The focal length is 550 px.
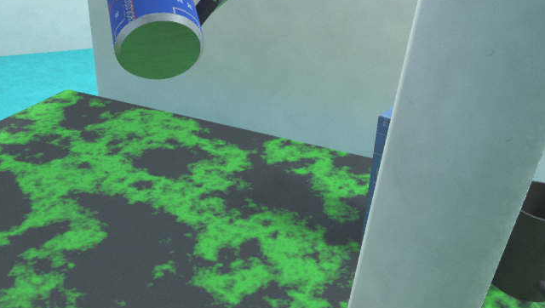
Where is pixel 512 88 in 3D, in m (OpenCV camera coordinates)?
(0.100, -0.027, 0.228)

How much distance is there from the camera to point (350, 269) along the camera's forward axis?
2.102 feet

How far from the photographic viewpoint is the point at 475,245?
0.899 feet

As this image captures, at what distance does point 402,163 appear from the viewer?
0.895 feet

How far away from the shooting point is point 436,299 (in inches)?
11.52

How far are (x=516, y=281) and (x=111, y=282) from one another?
1.442 feet

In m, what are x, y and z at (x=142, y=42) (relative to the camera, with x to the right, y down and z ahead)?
(-0.105, -0.090, 0.449)

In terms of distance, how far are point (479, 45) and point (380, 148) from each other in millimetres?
376

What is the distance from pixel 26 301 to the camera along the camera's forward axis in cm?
57.9

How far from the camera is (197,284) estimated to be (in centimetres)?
60.9

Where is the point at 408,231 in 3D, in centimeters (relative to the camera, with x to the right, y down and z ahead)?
(6.9, 3.9, 28.2)

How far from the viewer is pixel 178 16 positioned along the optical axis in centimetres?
44.1

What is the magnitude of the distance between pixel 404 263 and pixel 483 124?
90mm

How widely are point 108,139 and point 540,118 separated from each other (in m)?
0.76

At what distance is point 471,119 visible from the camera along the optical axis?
9.42 inches

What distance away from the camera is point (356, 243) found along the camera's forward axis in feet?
2.24
